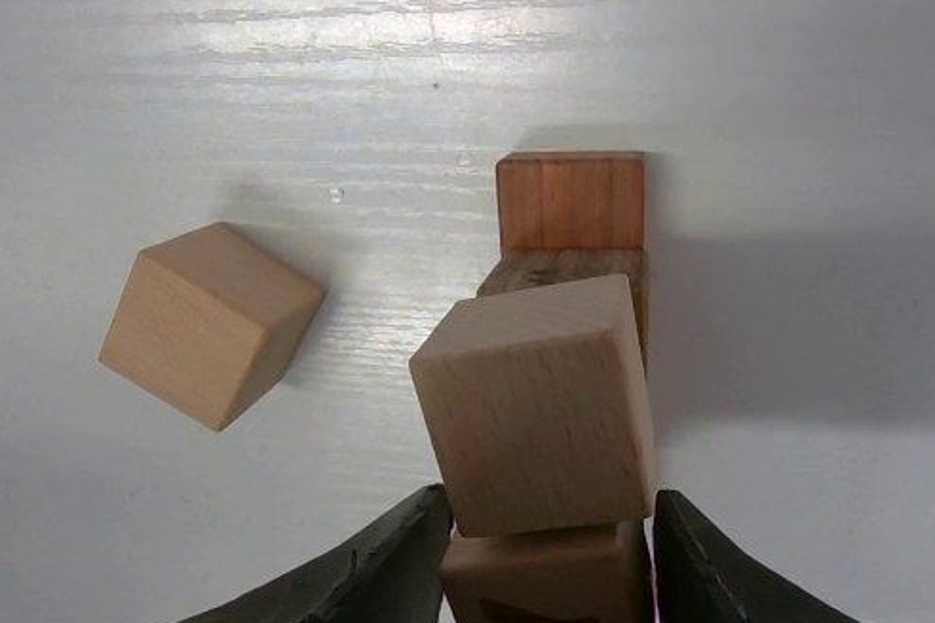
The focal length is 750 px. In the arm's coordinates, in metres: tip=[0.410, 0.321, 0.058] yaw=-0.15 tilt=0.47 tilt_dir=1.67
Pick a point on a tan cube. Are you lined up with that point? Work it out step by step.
Tan cube: at (211, 318)
Spot straight below the gripper: (548, 506)
Gap right in the image ≈ -0.072 m
Gap up in the image ≈ 0.034 m
Image right, in the arm's axes = (cos(yaw), sin(yaw)) = (cos(-0.15), sin(-0.15)) = (0.989, -0.149)
Image up, in the arm's axes = (-sin(yaw), cos(yaw)) = (0.149, 0.989)
Move = gap right × image right + gap up × image up = -0.072 × (0.989, -0.149) + 0.034 × (0.149, 0.989) = (-0.066, 0.044) m
New position = tip + move = (0.410, 0.321) + (-0.066, 0.044) = (0.344, 0.365) m
Length of the move = √((-0.066)² + 0.044²) = 0.079 m
Lined up (within 0.02 m)? 0.079 ≥ 0.02, so no
